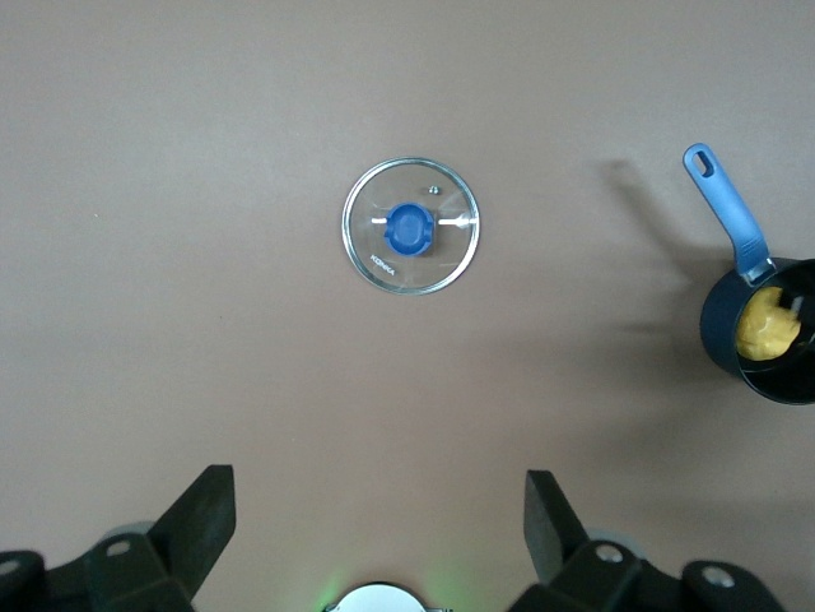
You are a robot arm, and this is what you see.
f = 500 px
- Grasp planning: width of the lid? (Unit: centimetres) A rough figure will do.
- 17 cm.
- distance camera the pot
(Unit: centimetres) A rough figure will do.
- 58 cm.
